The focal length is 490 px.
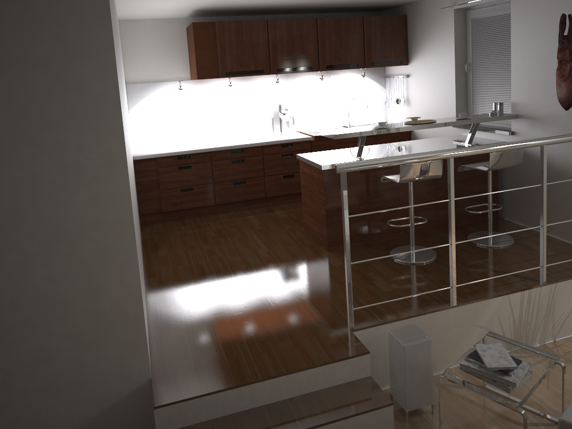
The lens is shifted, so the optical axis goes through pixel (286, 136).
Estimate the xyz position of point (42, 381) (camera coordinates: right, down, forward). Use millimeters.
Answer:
(-1253, 1262, 2514)

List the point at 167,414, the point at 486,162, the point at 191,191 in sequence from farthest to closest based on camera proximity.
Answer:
the point at 191,191 → the point at 486,162 → the point at 167,414

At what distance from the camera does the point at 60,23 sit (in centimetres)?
236

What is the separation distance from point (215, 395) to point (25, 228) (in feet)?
4.22

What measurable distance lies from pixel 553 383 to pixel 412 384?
3.32ft

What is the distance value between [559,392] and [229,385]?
6.74 feet

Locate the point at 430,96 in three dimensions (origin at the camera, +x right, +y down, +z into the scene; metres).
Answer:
(1.75, -0.48, 5.93)

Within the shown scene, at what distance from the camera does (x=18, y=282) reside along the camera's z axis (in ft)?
7.97

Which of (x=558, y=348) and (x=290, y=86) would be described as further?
(x=290, y=86)

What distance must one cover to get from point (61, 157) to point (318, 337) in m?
1.81

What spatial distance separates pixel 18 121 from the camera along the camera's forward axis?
2.35 metres

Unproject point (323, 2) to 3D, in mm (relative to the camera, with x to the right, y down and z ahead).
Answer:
(416, -1497, 5475)

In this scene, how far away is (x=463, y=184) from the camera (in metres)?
4.72

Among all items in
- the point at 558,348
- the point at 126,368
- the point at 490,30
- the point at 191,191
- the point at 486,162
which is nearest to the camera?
the point at 126,368

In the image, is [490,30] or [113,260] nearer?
[113,260]

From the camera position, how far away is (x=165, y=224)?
5.49 meters

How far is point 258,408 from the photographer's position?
8.56ft

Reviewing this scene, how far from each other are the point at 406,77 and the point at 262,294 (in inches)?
149

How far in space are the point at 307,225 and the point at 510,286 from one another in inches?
76.3

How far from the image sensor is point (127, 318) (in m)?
2.61

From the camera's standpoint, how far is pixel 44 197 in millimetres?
2426

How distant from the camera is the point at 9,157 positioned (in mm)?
2358

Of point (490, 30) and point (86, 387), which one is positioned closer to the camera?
point (86, 387)
